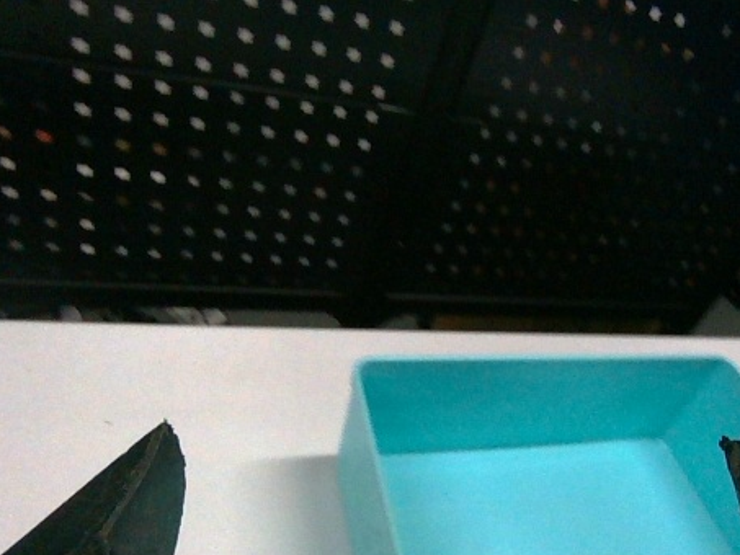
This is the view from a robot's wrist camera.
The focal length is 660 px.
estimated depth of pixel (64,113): 65.0 cm
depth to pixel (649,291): 100.6 cm
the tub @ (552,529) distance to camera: 47.2 cm
